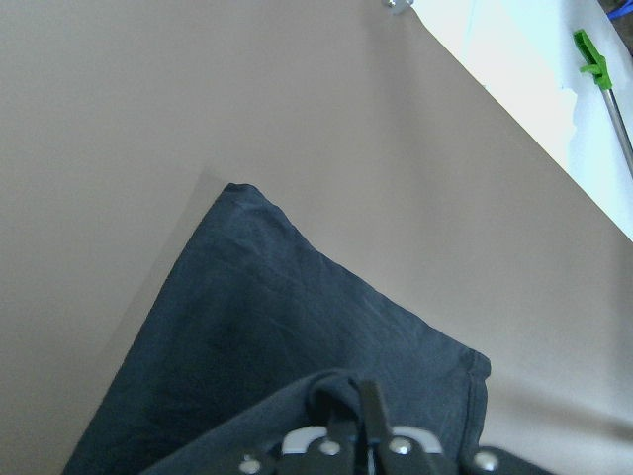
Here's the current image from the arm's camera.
Determine the distance from the point at [71, 271] to the point at [546, 339]. Use mm.
581 mm
Which is closer to the camera if you compare the point at [217, 156] and the point at [71, 271]?
the point at [71, 271]
Depth check: which is nearer the camera, the point at [79, 15] or the point at [492, 399]?
the point at [79, 15]
